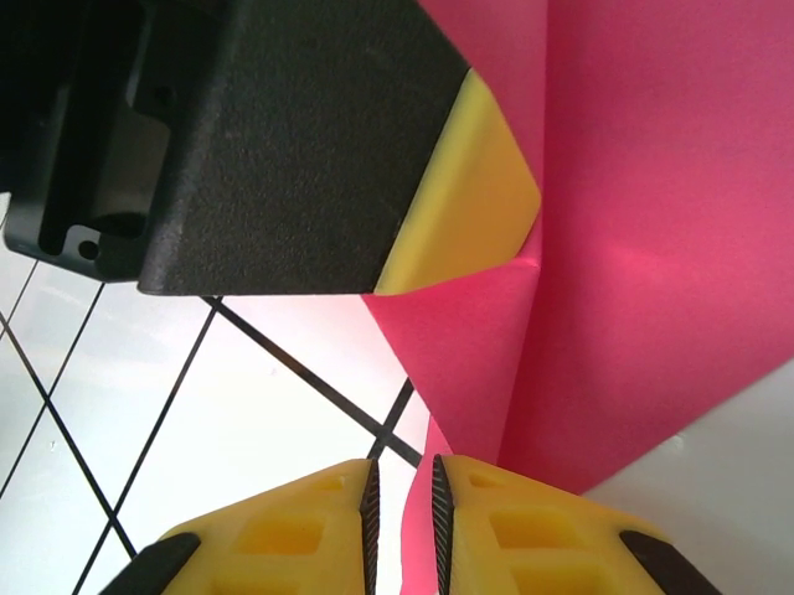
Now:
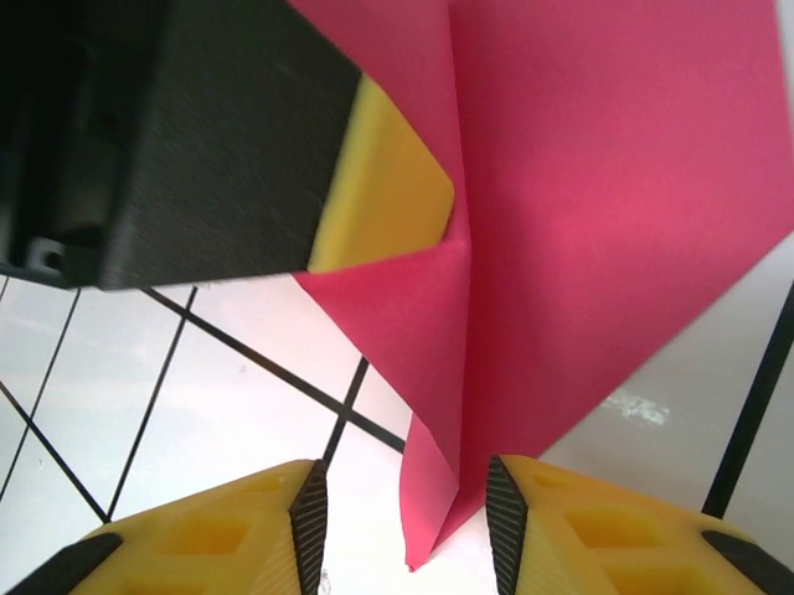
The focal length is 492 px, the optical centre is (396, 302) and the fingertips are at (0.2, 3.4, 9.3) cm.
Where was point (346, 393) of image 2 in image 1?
[386, 416]
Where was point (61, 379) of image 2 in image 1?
[83, 355]
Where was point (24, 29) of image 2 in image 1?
out of view
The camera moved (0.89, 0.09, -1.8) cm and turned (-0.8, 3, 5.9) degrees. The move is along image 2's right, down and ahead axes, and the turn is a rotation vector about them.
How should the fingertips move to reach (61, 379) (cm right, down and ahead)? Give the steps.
Match in image 1: (83, 355)
Lens distortion: small
With the camera's turn undone = (83, 355) rotated by (0.8, -3, -5.9) degrees = (53, 384)
Disparity in x = 53 - 61 = -8 px, too small to triangulate
Estimated depth: about 26.5 cm
Right of the camera: about -18.3 cm
Down from the camera: about 4.2 cm
Offset = (right, down, depth) - fingertips = (-18.3, 4.2, 26.5) - (0.2, 3.4, 9.3) = (-18.5, 0.8, 17.2) cm
If I closed now, would that point be between the fingertips? no
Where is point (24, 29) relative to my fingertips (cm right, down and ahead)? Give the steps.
Match in image 1: out of view, so can't triangulate
Estimated depth: about 7.5 cm
Right of the camera = (x - centre x) * depth / focal length = (24 - 396) * 7.5 / 492 = -5.7 cm
Down from the camera = (y - centre y) * depth / focal length = (29 - 302) * 7.5 / 492 = -4.2 cm
Offset = (right, down, depth) - fingertips = (-5.7, -4.2, 7.5) - (0.2, 3.4, 9.3) = (-5.9, -7.6, -1.8) cm
If I closed now, would that point be between the fingertips? no
